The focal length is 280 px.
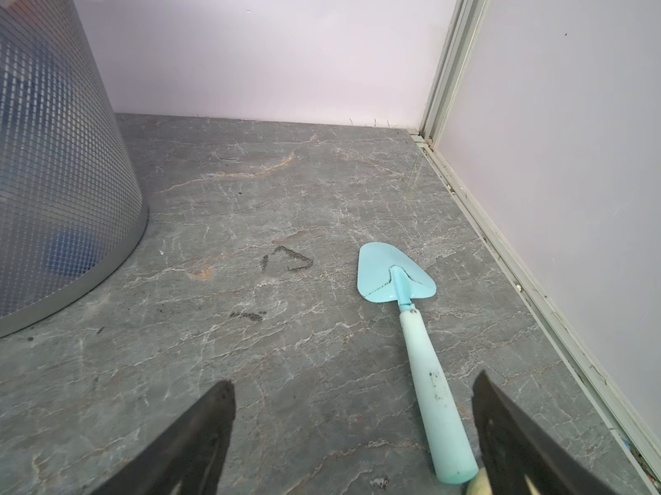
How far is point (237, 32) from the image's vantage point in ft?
1.385

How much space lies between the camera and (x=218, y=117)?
1.532ft

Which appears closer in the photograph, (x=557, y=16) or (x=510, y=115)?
(x=557, y=16)

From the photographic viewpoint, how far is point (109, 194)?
0.240m

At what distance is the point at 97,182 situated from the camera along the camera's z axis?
22.5 cm

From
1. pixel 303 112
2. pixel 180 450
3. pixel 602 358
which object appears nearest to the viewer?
pixel 180 450

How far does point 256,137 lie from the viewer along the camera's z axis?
1.436 feet

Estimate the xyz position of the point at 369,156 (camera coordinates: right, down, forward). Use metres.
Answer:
(0.064, -0.137, 0.434)

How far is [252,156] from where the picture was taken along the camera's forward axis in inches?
15.73

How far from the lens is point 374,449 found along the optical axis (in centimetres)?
18.4

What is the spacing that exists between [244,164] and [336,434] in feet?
1.050

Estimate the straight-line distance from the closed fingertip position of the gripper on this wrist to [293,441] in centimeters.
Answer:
11.7

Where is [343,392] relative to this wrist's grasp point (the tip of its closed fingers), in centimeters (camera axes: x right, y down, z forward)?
(0.3, 5.1, 11.0)

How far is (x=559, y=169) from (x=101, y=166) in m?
0.454

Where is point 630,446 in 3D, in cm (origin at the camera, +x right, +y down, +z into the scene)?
(24.5, 15.3, 21.1)

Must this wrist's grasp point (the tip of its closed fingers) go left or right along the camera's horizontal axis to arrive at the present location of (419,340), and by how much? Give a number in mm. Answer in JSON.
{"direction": "right", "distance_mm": 61}

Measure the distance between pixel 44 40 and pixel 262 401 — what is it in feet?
0.802

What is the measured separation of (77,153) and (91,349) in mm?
129

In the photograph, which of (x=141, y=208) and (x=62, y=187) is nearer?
(x=62, y=187)

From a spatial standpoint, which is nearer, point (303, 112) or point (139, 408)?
point (139, 408)

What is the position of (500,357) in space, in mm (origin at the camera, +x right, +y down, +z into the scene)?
(147, 89, 230)

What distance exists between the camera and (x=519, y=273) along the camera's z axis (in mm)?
324

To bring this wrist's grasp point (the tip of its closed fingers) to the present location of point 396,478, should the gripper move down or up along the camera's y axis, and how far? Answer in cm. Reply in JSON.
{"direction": "down", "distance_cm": 8.7}

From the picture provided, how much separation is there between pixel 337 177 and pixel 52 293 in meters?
0.296

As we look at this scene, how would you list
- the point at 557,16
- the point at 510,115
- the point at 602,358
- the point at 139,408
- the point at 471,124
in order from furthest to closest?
the point at 471,124 → the point at 510,115 → the point at 557,16 → the point at 602,358 → the point at 139,408

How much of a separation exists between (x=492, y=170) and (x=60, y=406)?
0.516 metres

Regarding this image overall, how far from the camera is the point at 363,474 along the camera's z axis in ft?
0.576
